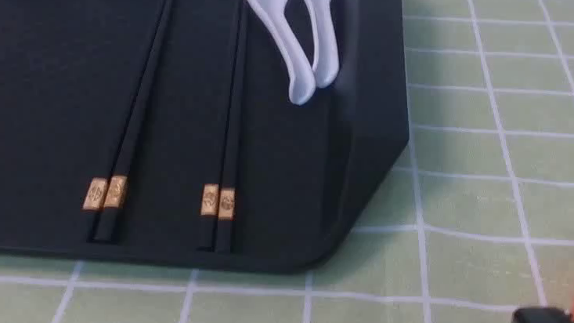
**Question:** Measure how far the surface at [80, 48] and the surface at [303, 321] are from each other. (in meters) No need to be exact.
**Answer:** 0.23

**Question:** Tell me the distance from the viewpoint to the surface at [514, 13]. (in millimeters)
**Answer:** 466

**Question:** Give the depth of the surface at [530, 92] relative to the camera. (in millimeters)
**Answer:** 399

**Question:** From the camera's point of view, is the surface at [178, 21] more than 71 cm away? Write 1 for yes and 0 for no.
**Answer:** 0

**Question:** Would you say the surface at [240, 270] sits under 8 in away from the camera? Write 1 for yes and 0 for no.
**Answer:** 0

